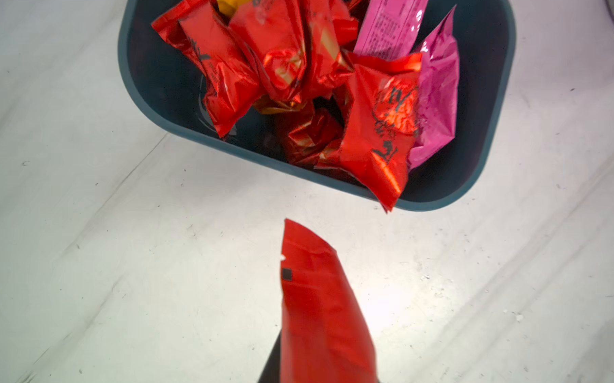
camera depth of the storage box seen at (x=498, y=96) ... 15.0 centimeters.
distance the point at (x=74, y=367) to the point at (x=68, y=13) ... 27.7 centimeters.
